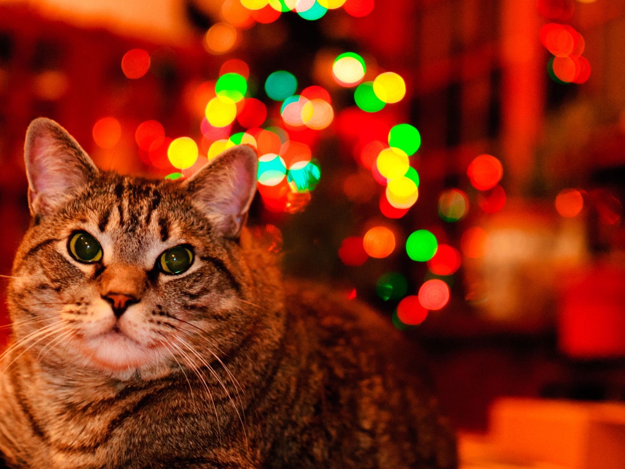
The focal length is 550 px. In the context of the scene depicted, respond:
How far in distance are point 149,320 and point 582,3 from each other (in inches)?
115

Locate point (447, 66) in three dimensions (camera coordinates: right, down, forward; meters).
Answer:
(0.96, -1.20, 3.92)

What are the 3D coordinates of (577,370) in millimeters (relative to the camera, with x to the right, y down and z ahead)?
(1122, 574, 2324)

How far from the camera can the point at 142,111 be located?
3316mm

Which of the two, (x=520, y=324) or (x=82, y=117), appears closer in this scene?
(x=520, y=324)

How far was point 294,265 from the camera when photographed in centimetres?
216

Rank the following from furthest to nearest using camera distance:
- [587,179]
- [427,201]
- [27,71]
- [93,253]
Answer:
1. [427,201]
2. [27,71]
3. [587,179]
4. [93,253]

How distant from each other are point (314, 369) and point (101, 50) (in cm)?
275

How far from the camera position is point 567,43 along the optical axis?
115 inches

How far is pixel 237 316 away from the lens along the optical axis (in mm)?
986

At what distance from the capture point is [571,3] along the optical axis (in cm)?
291

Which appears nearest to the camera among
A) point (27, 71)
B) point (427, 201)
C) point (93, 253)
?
point (93, 253)

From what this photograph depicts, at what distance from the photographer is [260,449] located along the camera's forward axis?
929 mm

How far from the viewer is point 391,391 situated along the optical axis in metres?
1.17

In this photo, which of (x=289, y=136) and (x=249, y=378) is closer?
(x=249, y=378)

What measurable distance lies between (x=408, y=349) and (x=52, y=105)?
2563mm

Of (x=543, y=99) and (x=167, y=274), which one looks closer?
(x=167, y=274)

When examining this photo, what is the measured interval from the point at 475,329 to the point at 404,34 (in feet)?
8.32

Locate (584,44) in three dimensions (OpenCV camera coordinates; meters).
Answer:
(1.43, -1.00, 2.88)

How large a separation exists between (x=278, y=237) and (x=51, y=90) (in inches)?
83.0

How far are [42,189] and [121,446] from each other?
1.63ft

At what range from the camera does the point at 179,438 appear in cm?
87

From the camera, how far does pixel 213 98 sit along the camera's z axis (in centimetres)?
282
